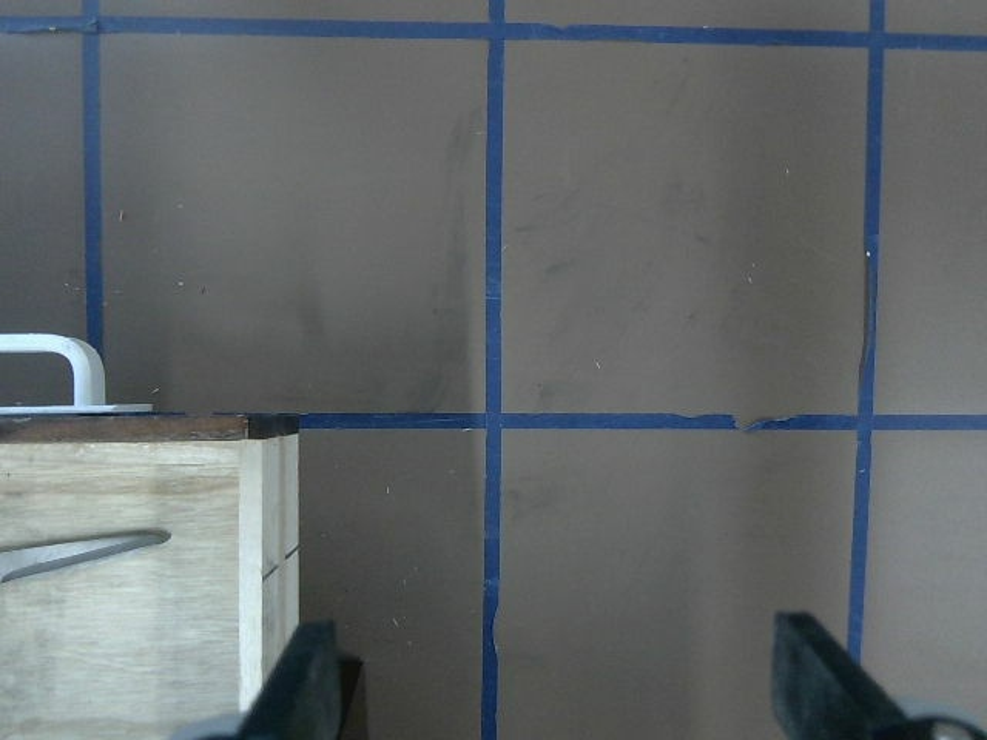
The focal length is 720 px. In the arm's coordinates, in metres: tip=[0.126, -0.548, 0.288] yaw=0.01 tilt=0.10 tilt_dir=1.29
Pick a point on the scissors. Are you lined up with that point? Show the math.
Scissors: pixel (22, 561)
Spot straight below the gripper: (507, 458)
Gap right in the picture ≈ -0.226 m
Gap up in the picture ≈ -0.027 m
Picture right, in the arm's axes = (cos(yaw), sin(yaw)) = (cos(0.01), sin(0.01)) = (1.000, 0.010)
Picture up, in the arm's axes = (-sin(yaw), cos(yaw)) = (-0.010, 1.000)
Move = gap right · picture right + gap up · picture up = -0.226 · (1.000, 0.010) + (-0.027) · (-0.010, 1.000) = (-0.226, -0.029) m
Goal = tip + move = (0.126, -0.548) + (-0.226, -0.029) = (-0.100, -0.577) m
Distance to move = √((-0.226)² + (-0.029)²) = 0.228 m
Lined up (within 0.02 m)? 0.228 ≥ 0.02, so no
